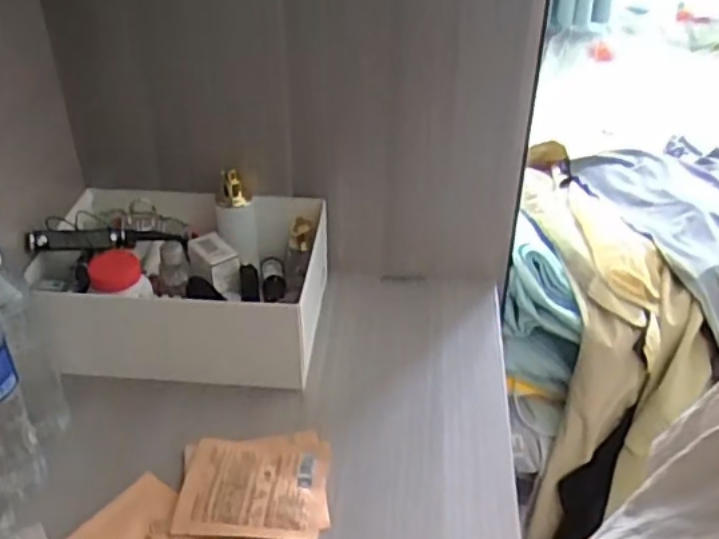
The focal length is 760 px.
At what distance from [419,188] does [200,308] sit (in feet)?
1.21

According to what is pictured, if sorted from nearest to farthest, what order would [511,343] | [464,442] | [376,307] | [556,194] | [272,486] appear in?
[272,486] < [464,442] < [376,307] < [511,343] < [556,194]

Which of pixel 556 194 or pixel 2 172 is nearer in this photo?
pixel 2 172

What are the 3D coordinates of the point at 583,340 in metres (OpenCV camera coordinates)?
(0.295, 0.094, 1.011)

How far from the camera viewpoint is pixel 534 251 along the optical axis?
3.448ft

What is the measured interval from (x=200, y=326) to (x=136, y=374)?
0.362ft

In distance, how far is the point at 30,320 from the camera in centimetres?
68.0

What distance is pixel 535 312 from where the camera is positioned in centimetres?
105.8

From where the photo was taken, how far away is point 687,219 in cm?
115.2

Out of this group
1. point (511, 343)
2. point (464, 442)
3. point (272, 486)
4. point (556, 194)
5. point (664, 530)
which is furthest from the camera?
point (556, 194)

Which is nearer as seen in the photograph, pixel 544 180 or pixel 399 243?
pixel 399 243

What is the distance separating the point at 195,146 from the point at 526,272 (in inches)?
19.99

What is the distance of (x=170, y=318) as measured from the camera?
2.388 ft

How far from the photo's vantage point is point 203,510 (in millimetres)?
656

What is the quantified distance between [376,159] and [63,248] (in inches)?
15.38

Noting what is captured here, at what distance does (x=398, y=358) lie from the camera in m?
0.86

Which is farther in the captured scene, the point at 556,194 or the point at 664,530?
the point at 556,194

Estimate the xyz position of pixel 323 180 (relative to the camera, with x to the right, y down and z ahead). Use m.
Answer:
(-0.046, -0.112, 0.960)

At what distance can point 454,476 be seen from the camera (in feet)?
2.40

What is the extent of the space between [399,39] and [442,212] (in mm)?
225

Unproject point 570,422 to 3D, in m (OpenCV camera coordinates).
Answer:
(0.285, 0.206, 1.034)

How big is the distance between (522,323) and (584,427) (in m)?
0.16

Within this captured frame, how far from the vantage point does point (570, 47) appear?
2144 mm
